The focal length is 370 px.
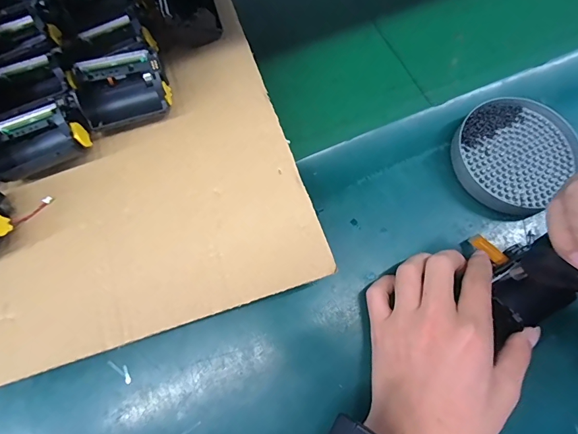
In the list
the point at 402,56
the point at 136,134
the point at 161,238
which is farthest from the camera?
the point at 402,56

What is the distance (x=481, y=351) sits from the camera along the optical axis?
0.25m

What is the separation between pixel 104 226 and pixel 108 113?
0.332ft

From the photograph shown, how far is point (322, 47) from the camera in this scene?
17.33 inches

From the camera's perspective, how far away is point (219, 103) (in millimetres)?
325

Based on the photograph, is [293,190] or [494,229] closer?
[293,190]

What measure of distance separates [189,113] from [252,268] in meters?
0.15

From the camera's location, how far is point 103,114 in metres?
0.31

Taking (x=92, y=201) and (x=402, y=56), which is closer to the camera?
(x=92, y=201)

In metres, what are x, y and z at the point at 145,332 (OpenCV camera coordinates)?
(-0.098, 0.079, 0.252)

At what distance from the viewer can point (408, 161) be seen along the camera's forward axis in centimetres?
36.1

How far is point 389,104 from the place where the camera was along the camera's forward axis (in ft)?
1.30

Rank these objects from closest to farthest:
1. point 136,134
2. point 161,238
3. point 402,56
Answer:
point 161,238, point 136,134, point 402,56

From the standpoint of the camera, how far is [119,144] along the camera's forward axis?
0.31 meters

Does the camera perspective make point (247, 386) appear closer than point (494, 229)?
Yes

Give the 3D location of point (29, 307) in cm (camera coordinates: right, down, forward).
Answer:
(-18.2, 6.4, 25.9)

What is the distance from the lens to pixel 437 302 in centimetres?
26.7

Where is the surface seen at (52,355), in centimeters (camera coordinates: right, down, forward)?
(-15.8, 9.3, 24.6)

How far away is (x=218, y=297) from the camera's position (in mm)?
261

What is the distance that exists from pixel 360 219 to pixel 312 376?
141 mm

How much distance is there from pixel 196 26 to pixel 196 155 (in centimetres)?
11.9

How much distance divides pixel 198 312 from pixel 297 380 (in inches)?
4.10

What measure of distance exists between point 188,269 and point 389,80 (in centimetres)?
30.0
